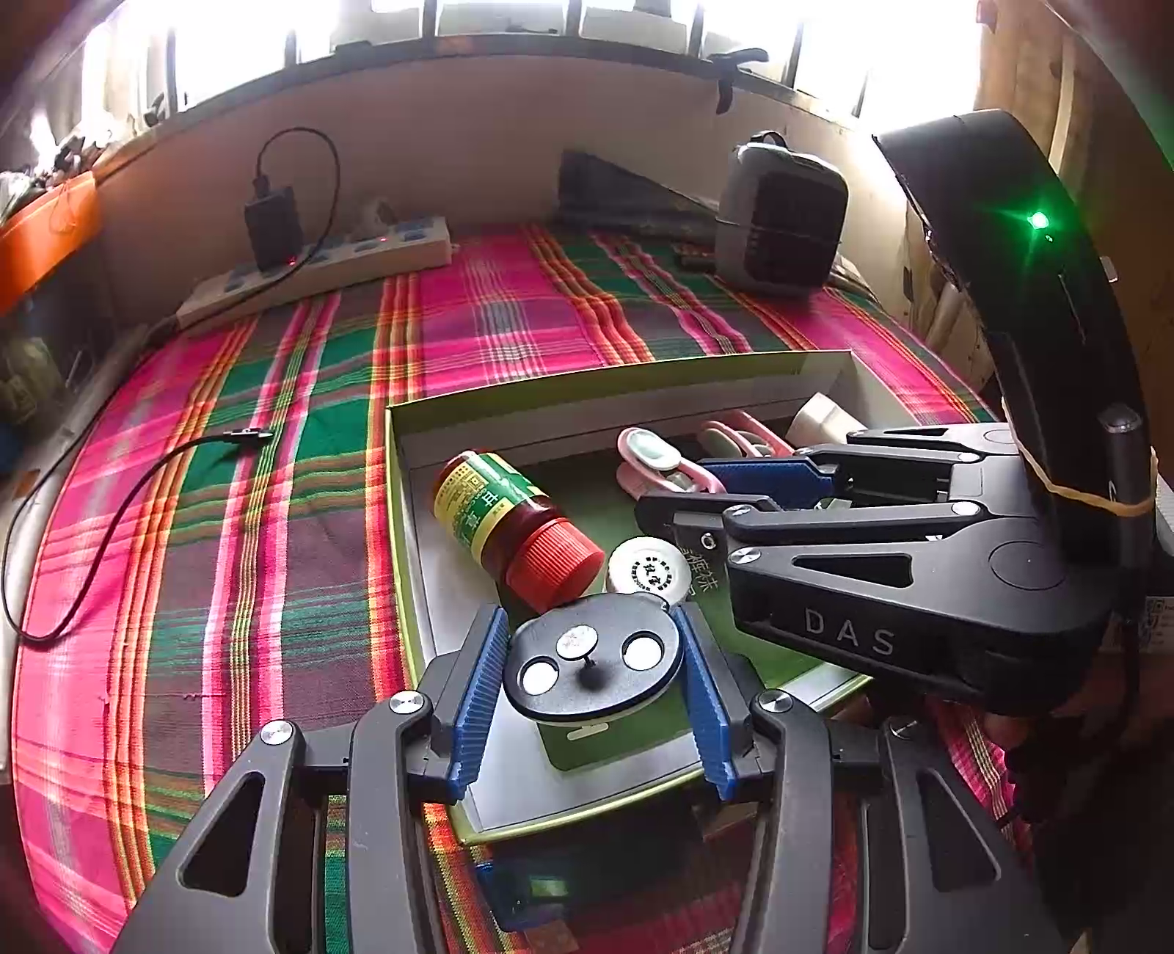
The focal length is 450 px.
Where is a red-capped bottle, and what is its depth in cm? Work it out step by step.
Location: (511, 528)
Edges: (479, 563), (546, 496)
Span in pixels = sqrt((546 - 479)^2 + (563 - 496)^2) = 95 px
Actual span: about 2.9 cm
Distance from the camera = focal length * actual span / span in pixels = 450 * 2.9 / 95 = 13.7 cm
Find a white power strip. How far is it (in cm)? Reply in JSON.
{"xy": [422, 243], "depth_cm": 30.4}
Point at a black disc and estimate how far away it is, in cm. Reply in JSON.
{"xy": [605, 654], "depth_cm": 10.5}
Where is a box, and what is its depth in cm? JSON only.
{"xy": [556, 425], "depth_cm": 18.7}
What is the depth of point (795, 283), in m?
0.329
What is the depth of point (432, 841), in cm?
9.6
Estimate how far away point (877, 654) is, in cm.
6.4
